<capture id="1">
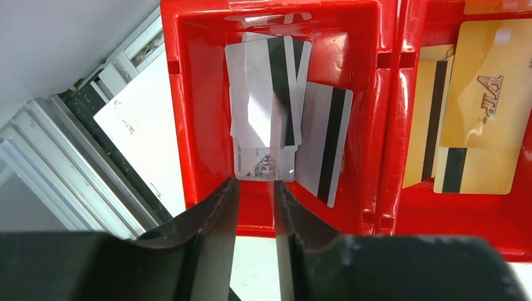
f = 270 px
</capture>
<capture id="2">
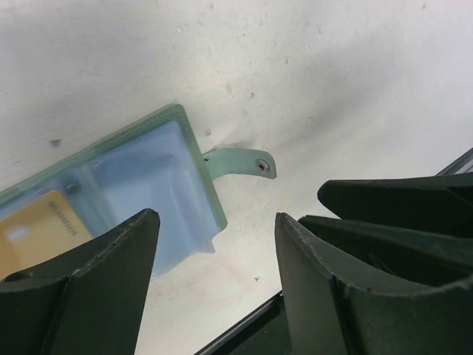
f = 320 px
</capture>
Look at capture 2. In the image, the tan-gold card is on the left.
